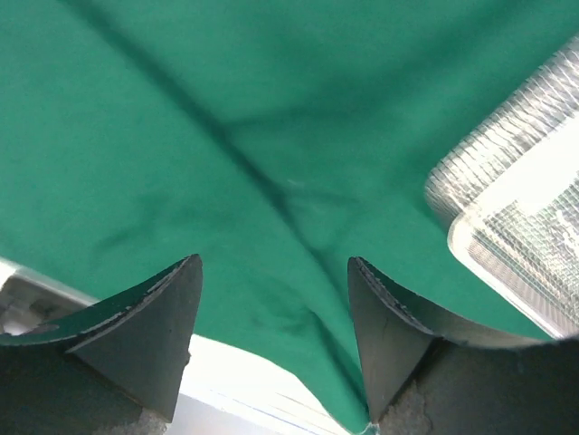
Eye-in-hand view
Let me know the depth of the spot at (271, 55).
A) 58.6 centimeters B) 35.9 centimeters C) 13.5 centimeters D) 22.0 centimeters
D) 22.0 centimeters
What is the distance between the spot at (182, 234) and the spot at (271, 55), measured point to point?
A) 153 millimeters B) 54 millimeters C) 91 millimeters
A) 153 millimeters
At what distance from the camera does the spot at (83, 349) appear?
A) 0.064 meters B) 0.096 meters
A) 0.064 meters
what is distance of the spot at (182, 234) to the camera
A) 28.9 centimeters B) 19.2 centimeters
A) 28.9 centimeters
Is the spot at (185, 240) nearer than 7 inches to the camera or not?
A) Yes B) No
B) No
